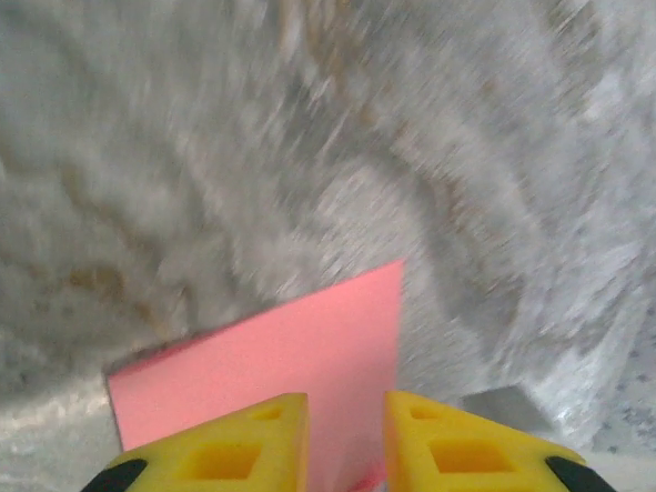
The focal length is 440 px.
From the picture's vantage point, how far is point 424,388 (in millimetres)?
195

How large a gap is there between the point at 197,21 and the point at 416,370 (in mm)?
153

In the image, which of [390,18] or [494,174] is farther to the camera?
[494,174]

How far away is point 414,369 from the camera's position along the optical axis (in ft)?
0.60

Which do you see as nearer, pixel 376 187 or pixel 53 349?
pixel 53 349

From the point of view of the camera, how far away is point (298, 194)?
115 mm

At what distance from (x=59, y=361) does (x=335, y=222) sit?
7.5cm

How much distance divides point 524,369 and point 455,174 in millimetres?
177

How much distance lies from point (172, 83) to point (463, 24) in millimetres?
98

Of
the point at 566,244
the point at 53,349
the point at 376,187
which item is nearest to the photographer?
the point at 53,349

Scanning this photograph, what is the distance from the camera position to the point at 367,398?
0.17m

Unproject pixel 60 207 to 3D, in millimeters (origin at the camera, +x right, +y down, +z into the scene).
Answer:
(-49, -7, 80)

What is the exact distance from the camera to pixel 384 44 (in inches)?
4.69

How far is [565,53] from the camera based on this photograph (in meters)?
0.19

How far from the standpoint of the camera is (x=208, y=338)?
0.11 m

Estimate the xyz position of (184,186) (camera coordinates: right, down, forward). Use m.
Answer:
(-0.031, -0.013, 0.095)

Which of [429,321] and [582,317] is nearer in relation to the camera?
[429,321]

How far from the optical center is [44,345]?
0.09m

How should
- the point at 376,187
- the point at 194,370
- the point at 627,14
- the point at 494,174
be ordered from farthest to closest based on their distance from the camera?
1. the point at 627,14
2. the point at 494,174
3. the point at 376,187
4. the point at 194,370

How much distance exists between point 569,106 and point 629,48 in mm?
69

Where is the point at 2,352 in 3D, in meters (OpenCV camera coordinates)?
(-0.060, 0.020, 0.081)

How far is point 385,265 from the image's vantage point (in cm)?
14.9

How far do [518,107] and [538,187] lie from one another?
5.1cm
